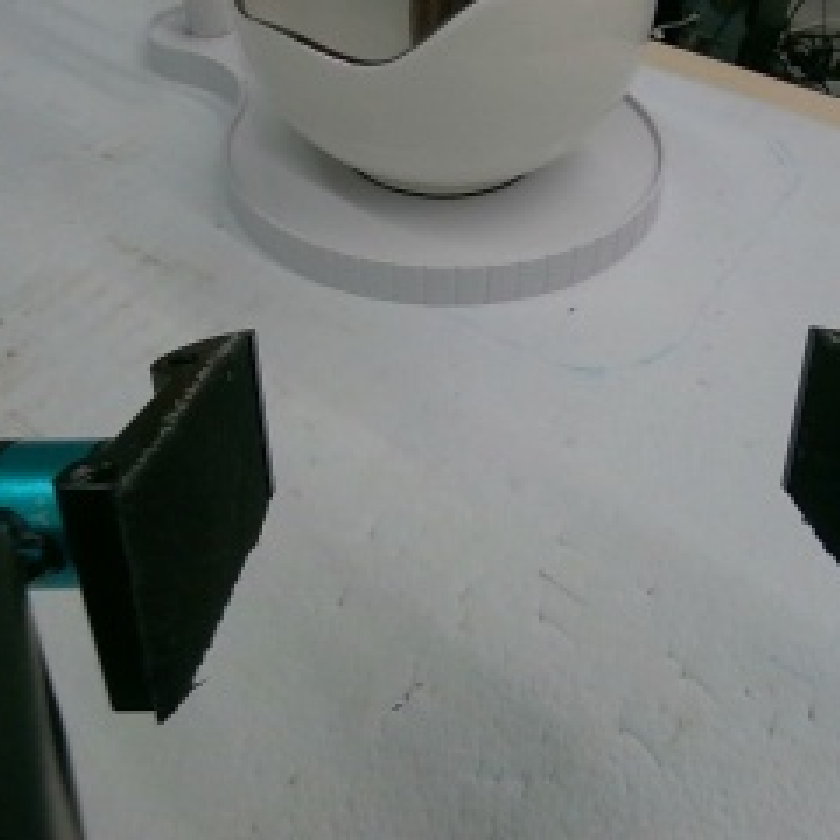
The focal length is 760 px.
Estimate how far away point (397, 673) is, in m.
0.165
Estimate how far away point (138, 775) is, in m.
0.150
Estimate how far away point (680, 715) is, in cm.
16.1
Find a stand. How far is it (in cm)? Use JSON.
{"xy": [463, 229], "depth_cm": 25.2}
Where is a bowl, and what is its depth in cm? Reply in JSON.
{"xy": [442, 106], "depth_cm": 21.4}
